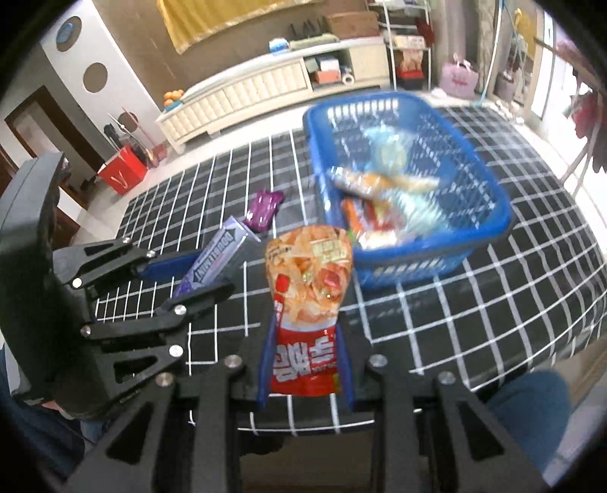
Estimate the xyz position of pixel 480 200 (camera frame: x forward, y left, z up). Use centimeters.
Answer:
(18.1, -17.7, 5.7)

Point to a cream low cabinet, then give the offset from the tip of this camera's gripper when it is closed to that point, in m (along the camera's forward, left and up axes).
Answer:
(247, 95), offset (1.131, 0.393, 1.131)

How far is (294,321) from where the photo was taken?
10.8 centimetres

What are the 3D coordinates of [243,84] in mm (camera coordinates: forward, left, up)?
(1183, 408, 1140)

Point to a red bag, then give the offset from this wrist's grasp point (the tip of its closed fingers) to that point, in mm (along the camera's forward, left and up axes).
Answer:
(121, 175), offset (1307, 1569, 739)

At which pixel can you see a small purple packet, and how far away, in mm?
(263, 211), 372 mm

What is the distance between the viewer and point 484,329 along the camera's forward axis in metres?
0.21

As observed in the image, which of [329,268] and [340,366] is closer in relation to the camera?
[340,366]

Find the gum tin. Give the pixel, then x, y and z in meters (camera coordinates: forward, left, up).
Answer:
[218,262], at (0.151, 0.059, -0.004)

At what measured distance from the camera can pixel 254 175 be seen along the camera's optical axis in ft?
1.43

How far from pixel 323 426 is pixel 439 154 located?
35.8 cm

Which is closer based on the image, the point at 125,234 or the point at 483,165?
the point at 483,165

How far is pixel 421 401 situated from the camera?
61 millimetres

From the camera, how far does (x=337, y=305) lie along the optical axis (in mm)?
109

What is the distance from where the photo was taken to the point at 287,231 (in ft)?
1.14

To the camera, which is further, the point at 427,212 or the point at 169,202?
the point at 169,202

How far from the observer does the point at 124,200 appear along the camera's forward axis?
5.079ft

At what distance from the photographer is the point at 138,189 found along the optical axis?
1529mm

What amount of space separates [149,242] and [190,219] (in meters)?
0.12

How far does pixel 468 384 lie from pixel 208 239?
1.456 feet

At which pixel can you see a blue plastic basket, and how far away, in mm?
[493, 228], 136 mm

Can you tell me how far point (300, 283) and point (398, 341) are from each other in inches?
7.23
